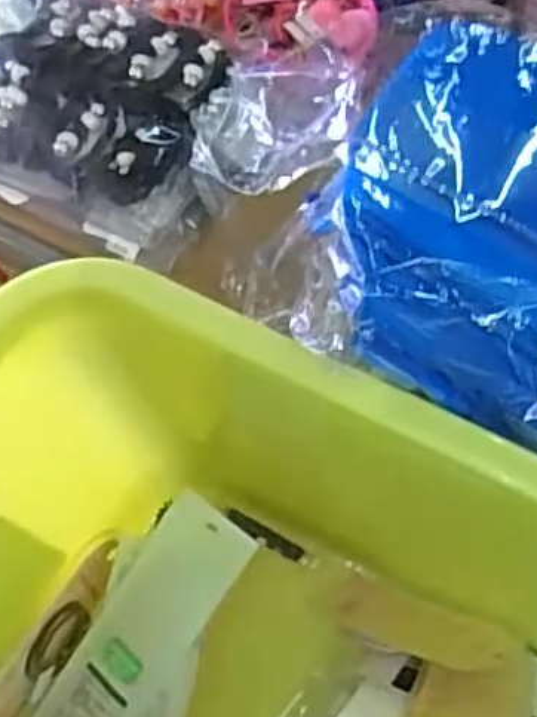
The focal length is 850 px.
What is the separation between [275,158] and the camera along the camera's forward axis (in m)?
0.406

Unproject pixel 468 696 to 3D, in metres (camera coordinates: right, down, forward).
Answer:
(0.124, 0.203, 0.532)

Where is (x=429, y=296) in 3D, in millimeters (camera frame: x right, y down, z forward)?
(69, -27, 356)

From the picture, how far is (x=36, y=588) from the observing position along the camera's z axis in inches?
23.33

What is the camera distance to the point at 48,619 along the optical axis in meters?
0.613

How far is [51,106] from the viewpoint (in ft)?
1.532

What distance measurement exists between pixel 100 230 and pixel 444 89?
0.635 ft

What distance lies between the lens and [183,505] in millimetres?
599

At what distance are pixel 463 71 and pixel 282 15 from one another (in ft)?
0.484

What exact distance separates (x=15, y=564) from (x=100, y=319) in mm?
195

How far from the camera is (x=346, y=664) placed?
1.965ft

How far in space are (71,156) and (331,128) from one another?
0.148m

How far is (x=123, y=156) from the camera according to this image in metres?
0.454

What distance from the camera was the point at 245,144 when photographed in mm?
418

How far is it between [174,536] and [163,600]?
40 millimetres

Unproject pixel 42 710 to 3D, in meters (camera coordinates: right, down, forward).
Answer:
(-0.143, 0.225, 0.614)

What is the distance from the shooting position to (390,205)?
37.0 cm
